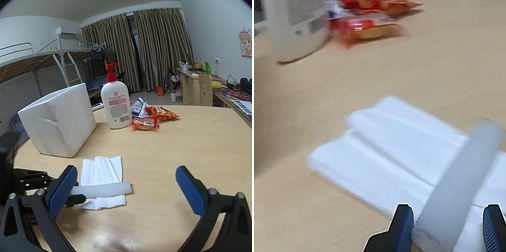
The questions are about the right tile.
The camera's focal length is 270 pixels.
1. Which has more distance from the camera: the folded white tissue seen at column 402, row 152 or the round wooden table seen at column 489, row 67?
Probably the round wooden table.
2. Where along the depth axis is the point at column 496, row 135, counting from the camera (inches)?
The point at column 496, row 135 sits about 6.7 in away.
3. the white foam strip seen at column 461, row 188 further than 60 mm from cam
Yes
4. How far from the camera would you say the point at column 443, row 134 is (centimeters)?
That's 17.9 cm.
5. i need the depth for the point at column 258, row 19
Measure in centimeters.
About 265.6 cm from the camera.
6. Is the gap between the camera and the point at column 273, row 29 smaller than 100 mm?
No
